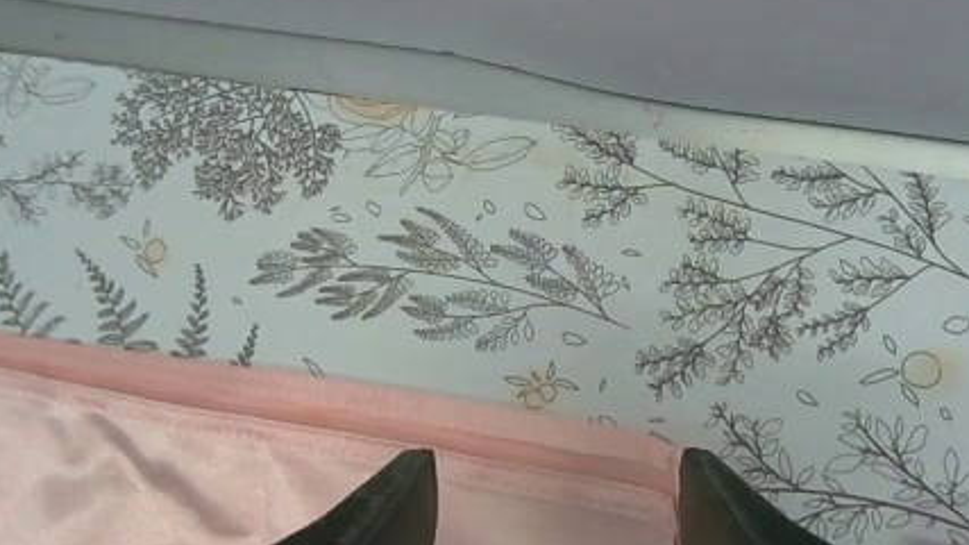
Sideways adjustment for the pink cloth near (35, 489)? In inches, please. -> left 6.1 in
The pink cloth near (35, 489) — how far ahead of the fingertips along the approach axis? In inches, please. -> approx. 2.2 in
